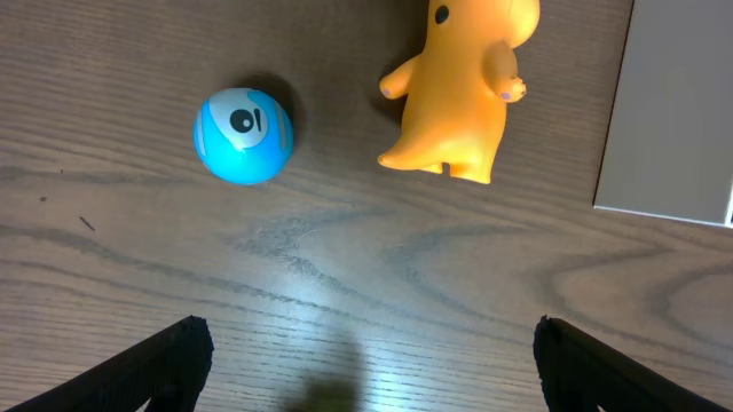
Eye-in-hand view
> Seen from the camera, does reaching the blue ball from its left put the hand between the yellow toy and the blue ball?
no
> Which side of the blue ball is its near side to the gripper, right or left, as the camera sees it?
right
